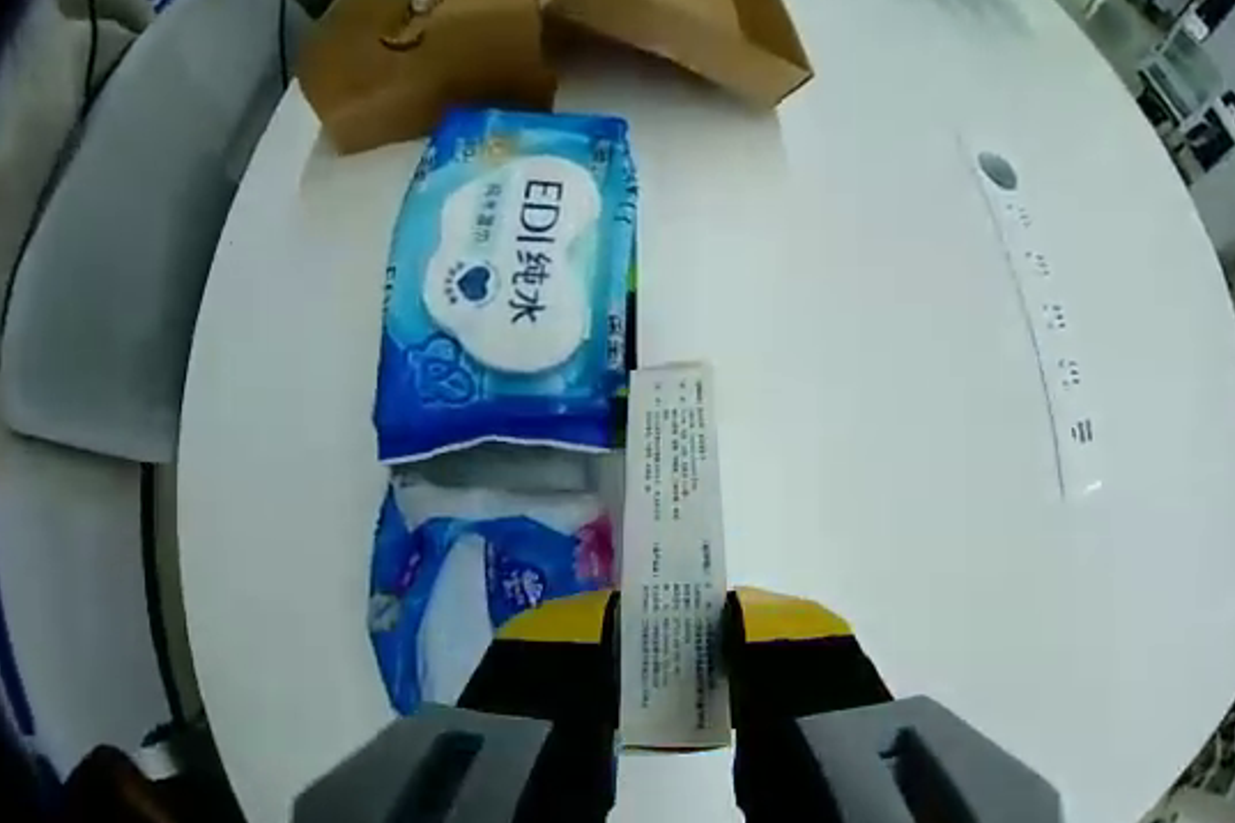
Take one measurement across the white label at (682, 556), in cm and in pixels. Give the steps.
True span ~ 2.6 cm
Edges: (624, 556), (723, 556)
Span in pixels = 723 - 624 = 99 px
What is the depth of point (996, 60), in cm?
35.9
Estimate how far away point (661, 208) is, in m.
0.253
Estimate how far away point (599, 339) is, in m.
0.194
